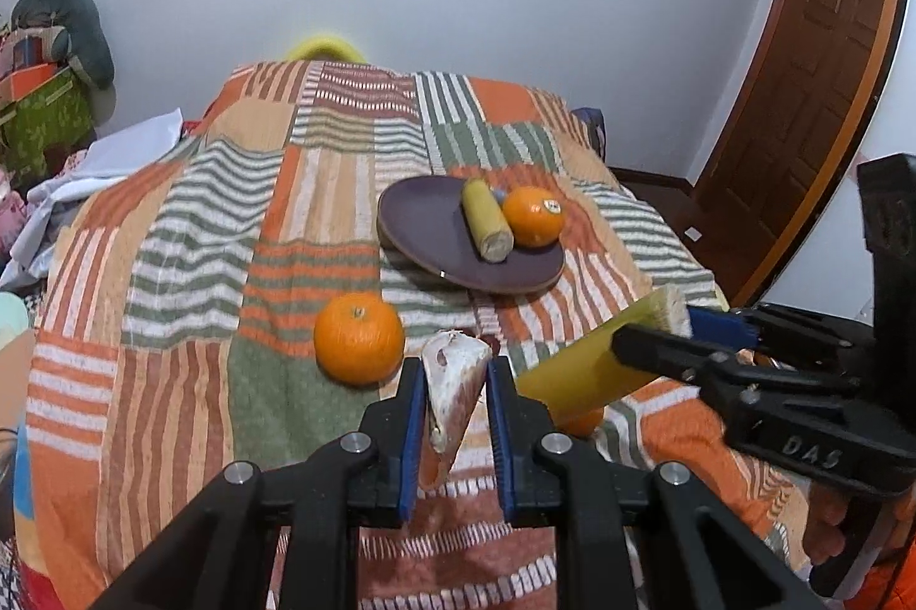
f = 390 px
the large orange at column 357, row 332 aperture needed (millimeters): 60
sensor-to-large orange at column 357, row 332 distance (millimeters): 239
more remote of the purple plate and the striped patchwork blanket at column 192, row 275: purple plate
